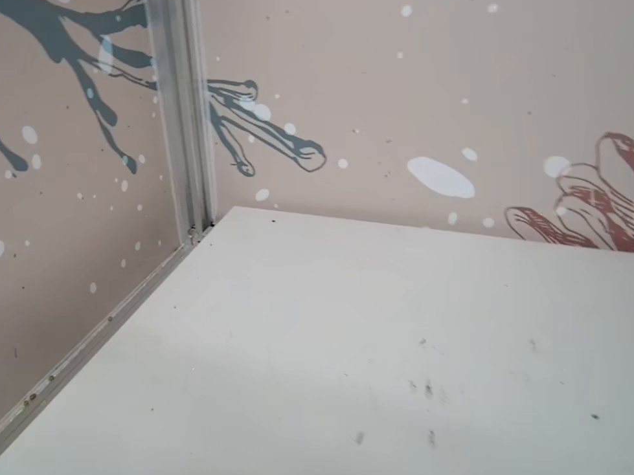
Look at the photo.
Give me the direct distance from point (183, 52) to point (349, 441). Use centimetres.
Around 39cm, point to point.

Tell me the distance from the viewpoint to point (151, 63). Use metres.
0.45m.

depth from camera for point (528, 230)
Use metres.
It's about 0.48m away.

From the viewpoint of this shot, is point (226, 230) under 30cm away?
no

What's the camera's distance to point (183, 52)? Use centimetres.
About 45cm from the camera.

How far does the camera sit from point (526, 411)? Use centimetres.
Depth: 30cm.

